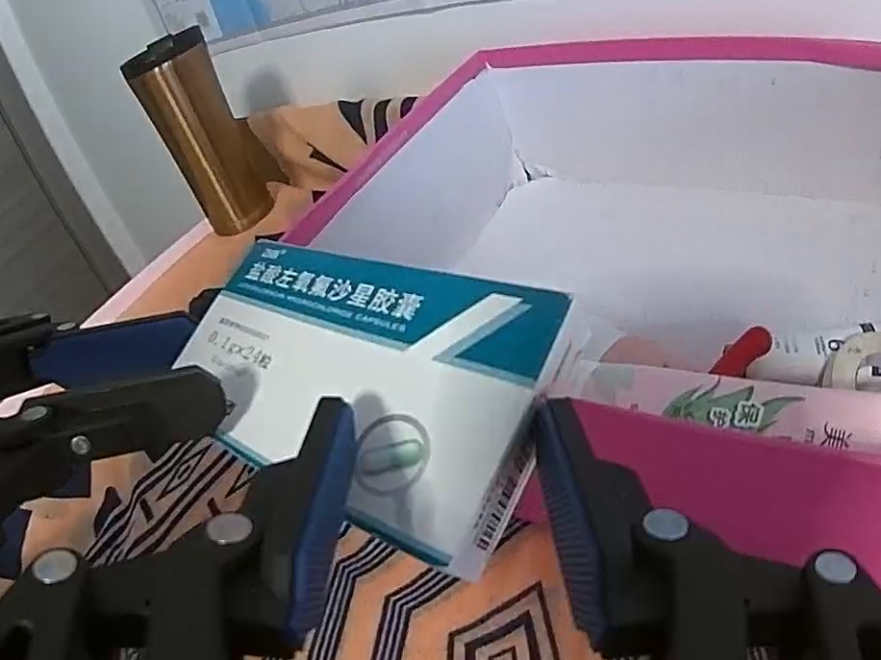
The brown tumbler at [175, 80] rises 0.182 meters from the table.
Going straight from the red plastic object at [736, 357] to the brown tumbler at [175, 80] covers 0.471 meters.
